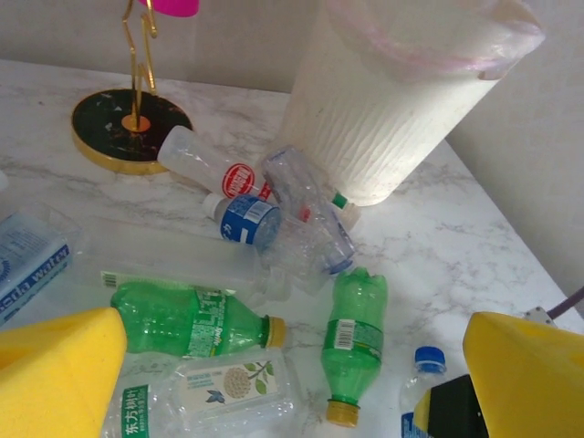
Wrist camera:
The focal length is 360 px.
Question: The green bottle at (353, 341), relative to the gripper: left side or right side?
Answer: For the green bottle at (353, 341), it's right.

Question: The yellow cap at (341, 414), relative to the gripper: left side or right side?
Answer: For the yellow cap at (341, 414), it's right.

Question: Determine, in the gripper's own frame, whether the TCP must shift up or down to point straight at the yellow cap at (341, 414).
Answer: Go down.

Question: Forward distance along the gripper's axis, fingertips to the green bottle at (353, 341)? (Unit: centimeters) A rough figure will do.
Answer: Roughly 18 cm ahead of the tips.

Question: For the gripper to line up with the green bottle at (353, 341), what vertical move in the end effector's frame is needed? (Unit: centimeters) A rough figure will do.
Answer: Should be 21 cm down.

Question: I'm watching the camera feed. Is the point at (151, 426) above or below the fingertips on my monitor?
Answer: In the picture, the point at (151, 426) is below the fingertips.

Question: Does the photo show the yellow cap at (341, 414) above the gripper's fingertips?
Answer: No.

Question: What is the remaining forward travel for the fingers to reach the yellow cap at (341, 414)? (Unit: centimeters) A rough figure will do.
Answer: Around 13 cm forward.

